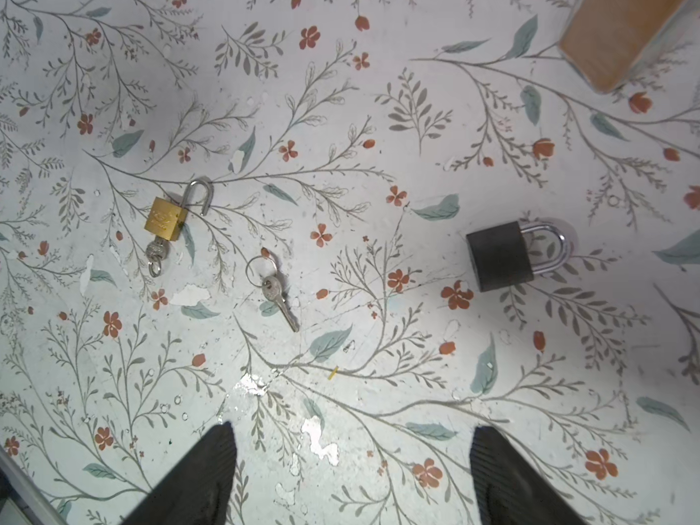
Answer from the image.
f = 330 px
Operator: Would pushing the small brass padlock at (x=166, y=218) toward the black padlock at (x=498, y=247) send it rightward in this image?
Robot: yes
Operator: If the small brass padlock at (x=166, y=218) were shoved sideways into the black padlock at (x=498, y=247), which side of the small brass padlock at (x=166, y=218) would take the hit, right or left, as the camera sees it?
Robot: right
